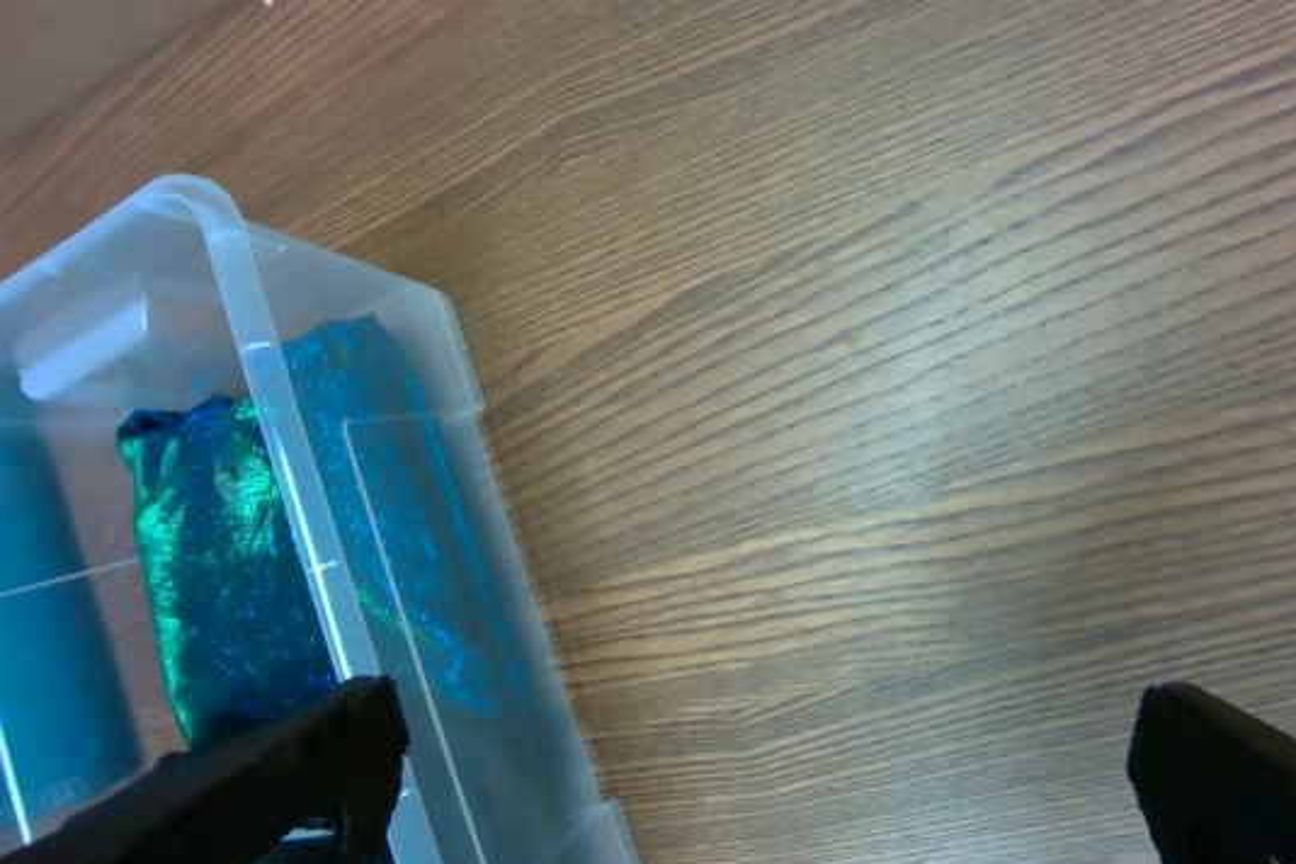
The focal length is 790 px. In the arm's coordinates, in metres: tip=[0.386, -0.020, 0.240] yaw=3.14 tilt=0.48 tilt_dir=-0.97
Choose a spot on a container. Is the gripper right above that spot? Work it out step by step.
Container: pixel (151, 316)
Spot straight below the gripper: (937, 495)
Error right in the picture ≈ -0.338 m
Error up in the picture ≈ 0.076 m
Picture right, in the arm's axes = (cos(yaw), sin(yaw)) = (cos(3.14), sin(3.14)) = (-1.000, 0.002)
Picture up, in the arm's axes = (-sin(yaw), cos(yaw)) = (-0.002, -1.000)
Move = error right × picture right + error up × picture up = -0.338 × (-1.000, 0.002) + 0.076 × (-0.002, -1.000) = (0.338, -0.077) m
Goal = tip + move = (0.386, -0.020) + (0.338, -0.077) = (0.724, -0.097) m
Length of the move = √(0.338² + (-0.077)²) = 0.347 m
Lined up (within 0.02 m)? 0.347 ≥ 0.02, so no
